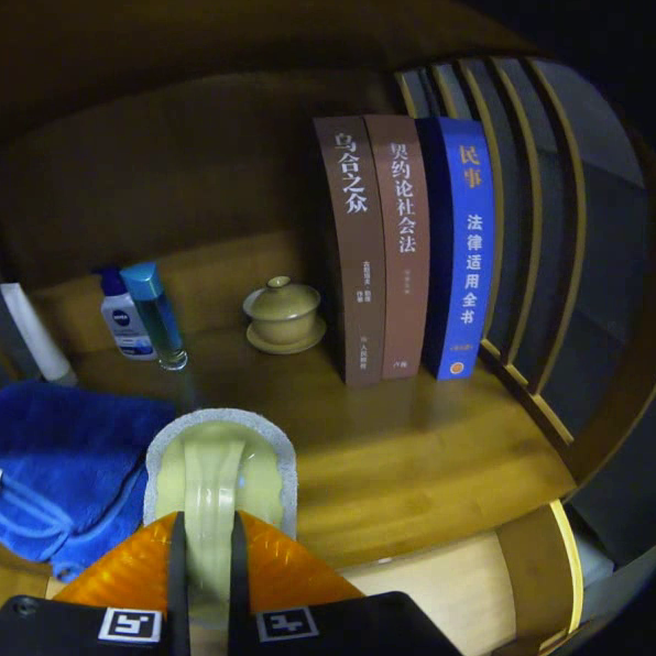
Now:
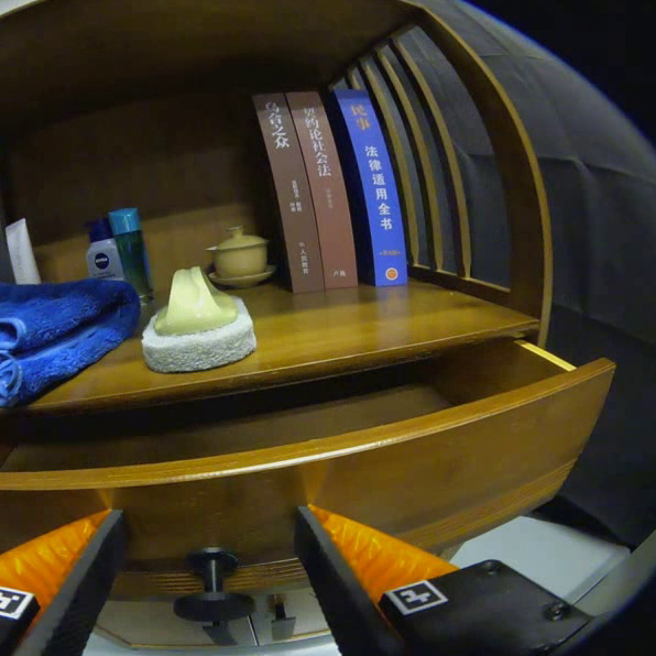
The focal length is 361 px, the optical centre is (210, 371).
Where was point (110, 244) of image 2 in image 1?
[128, 301]
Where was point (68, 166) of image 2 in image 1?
[59, 188]
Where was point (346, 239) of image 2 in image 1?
[416, 330]
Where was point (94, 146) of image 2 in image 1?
[86, 160]
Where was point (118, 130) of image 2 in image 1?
[115, 135]
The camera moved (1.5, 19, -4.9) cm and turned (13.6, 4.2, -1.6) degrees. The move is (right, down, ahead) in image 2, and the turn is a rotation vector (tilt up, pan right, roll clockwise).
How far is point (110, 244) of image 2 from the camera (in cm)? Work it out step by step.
In image 1: (128, 301)
Lens distortion: too large to triangulate
Depth by eye ≈ 43.0 cm
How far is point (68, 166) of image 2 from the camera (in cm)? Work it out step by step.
In image 1: (59, 188)
Lens distortion: too large to triangulate
Depth by eye ≈ 43.4 cm
